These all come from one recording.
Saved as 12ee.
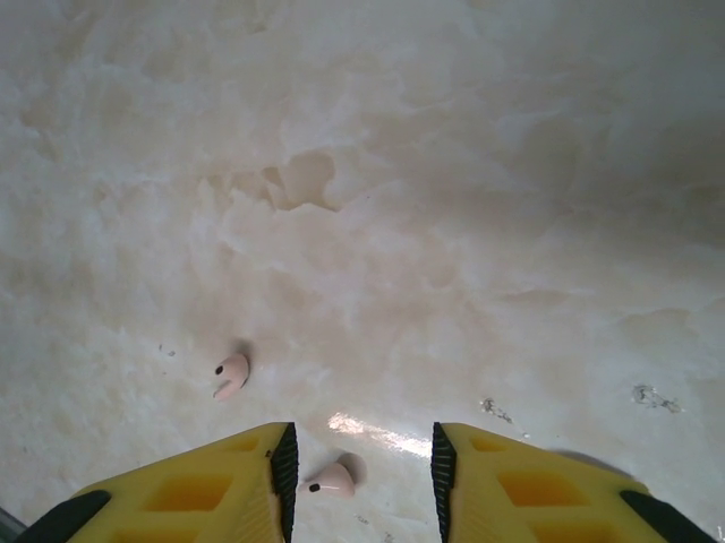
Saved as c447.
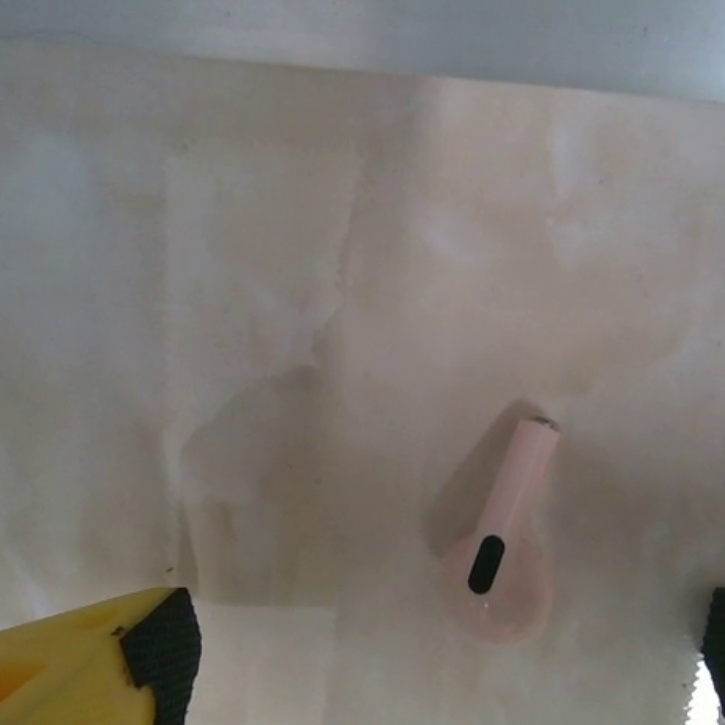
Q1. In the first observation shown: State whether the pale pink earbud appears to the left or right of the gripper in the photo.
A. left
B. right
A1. A

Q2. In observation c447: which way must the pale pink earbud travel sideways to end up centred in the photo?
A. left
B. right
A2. A

